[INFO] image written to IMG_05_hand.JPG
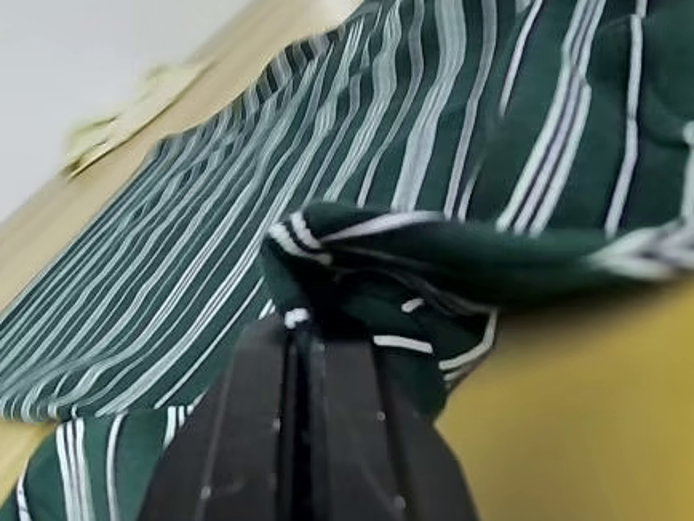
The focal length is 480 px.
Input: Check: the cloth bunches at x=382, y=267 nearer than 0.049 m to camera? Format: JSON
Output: {"estimate": false}
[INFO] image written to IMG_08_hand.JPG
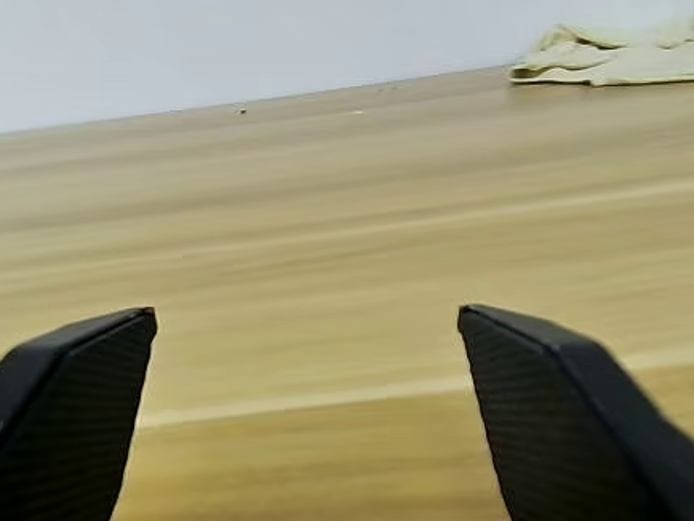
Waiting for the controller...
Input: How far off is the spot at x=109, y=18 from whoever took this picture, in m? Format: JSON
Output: {"estimate_m": 0.531}
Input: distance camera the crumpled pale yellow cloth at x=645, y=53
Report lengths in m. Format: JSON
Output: {"estimate_m": 0.571}
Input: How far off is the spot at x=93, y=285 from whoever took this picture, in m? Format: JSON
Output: {"estimate_m": 0.234}
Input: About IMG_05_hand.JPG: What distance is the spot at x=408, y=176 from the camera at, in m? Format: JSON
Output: {"estimate_m": 0.175}
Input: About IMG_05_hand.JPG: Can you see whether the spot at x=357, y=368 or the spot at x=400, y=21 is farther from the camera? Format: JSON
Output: {"estimate": "spot at x=400, y=21"}
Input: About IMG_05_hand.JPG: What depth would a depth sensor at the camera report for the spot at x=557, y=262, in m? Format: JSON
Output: {"estimate_m": 0.105}
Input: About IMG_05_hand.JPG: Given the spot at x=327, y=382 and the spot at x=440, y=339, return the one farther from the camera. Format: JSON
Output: {"estimate": "spot at x=440, y=339"}
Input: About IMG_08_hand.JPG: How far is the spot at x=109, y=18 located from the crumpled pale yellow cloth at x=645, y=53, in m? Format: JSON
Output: {"estimate_m": 0.600}
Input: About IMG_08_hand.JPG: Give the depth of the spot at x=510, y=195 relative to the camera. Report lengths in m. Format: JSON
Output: {"estimate_m": 0.292}
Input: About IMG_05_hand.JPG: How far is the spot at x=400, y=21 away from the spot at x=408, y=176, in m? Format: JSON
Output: {"estimate_m": 0.131}
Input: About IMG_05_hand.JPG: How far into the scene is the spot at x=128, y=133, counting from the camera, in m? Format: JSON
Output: {"estimate_m": 0.568}
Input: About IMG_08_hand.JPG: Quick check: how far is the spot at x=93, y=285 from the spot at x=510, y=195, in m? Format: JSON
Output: {"estimate_m": 0.235}
